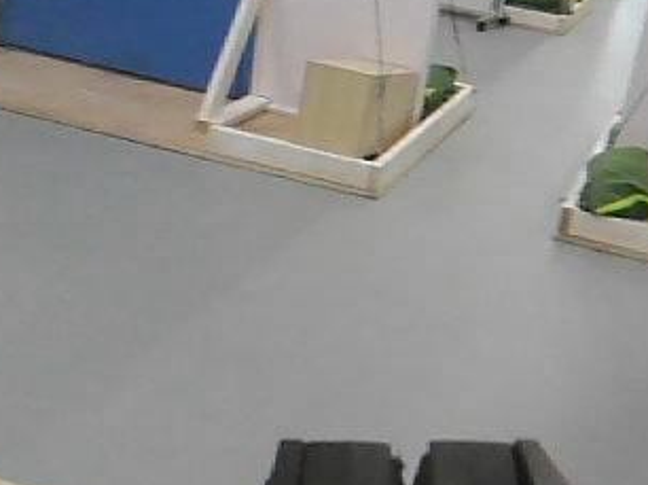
What is the distance between the camera and the surface at 322,361? A rough figure will do. Don't use digits.
Answer:
two hundred four centimetres
I wonder if the surface at 490,248 is further away from the camera than the surface at 278,291.
Answer:
yes
What distance is the surface at 257,352 from the camera at? A rough figure will do. Don't use digits.
Answer:
two hundred four centimetres
ok so the surface at 420,361 and the surface at 473,246, which one is further away from the camera in this shot
Answer:
the surface at 473,246
Give me the direct distance from the surface at 420,361 to the surface at 543,329. A rough figure will do. Don't use digits.
Answer:
thirty-five centimetres
Say the depth of the surface at 543,329. A rough figure will do. Don't use digits.
Answer:
two hundred twenty-eight centimetres
